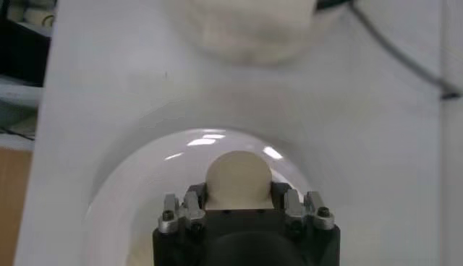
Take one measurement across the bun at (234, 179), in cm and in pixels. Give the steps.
True span ≈ 6.3 cm
Edges: (206, 180), (271, 179)
Span in pixels = √((271 - 206)² + (180 - 179)²) = 65 px
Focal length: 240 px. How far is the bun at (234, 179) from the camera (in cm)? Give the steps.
Depth = focal length · true span / span in pixels = 240 · 6.3 / 65 = 23.3 cm
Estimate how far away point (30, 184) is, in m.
0.315
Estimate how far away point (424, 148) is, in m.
0.379
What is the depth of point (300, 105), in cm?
36.6
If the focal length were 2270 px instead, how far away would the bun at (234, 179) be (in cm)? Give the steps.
Depth = focal length · true span / span in pixels = 2270 · 6.3 / 65 = 220.0 cm
